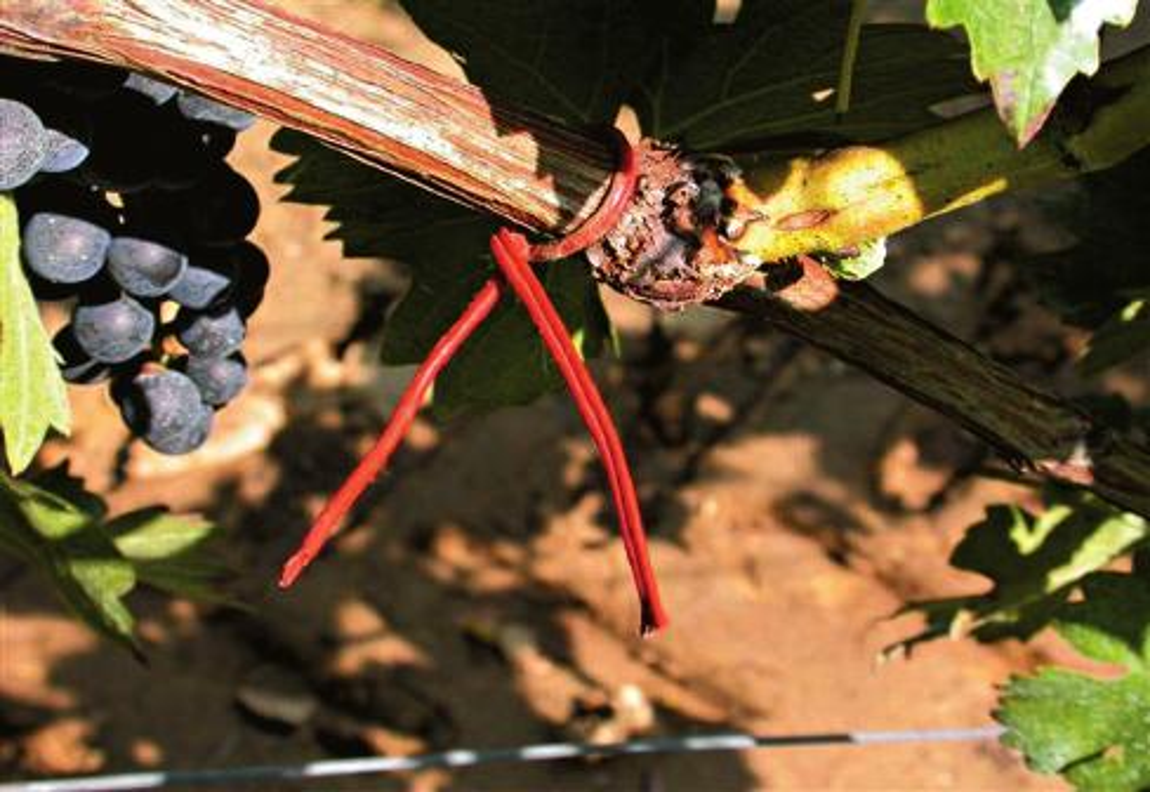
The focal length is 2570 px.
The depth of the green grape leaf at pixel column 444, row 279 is 39.0 cm.
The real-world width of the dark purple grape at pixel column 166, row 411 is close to 1.4 cm.
